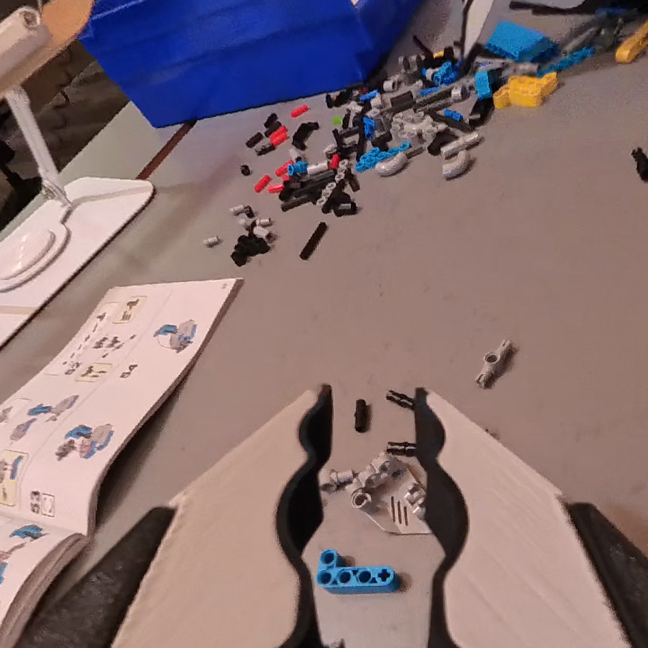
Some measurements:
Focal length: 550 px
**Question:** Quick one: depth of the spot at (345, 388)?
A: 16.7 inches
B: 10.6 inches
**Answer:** B: 10.6 inches

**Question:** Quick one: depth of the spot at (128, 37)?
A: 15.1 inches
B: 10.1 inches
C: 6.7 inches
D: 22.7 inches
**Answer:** D: 22.7 inches

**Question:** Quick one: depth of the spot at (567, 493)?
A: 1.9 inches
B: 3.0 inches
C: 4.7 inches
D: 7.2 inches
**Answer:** D: 7.2 inches

